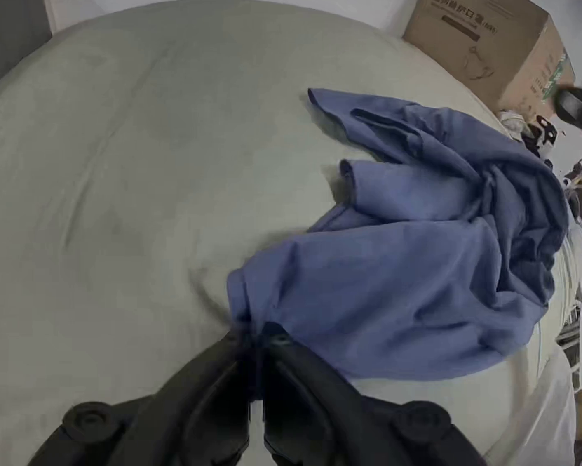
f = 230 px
Operator: Compute the norm of the vector from the spot at x=249, y=107 to the spot at x=153, y=125.
A. 11.7 cm
B. 16.9 cm
C. 8.1 cm
D. 24.5 cm
Robot: C.
Operator: how far between the spot at x=149, y=170 and the spot at x=130, y=184
Report lengths in cm.
Robot: 1.5 cm
Operator: What's the depth to the spot at x=68, y=106?
A. 14.0 cm
B. 8.7 cm
Robot: A.
Operator: please estimate depth for the spot at x=447, y=282
A. 17.4 cm
B. 36.4 cm
C. 4.0 cm
D. 8.3 cm
Robot: A.
Operator: Does the spot at x=249, y=107 fall at a range of less than 9 cm from the camera?
A. No
B. Yes
Robot: A.
Operator: Which one's further back, the spot at x=149, y=170 or the spot at x=355, y=75?
A. the spot at x=149, y=170
B. the spot at x=355, y=75
Robot: B.
Operator: Can you measure the spot at x=355, y=75 to the spot at x=68, y=106?
A. 35.8 cm
B. 25.3 cm
C. 17.8 cm
Robot: A.
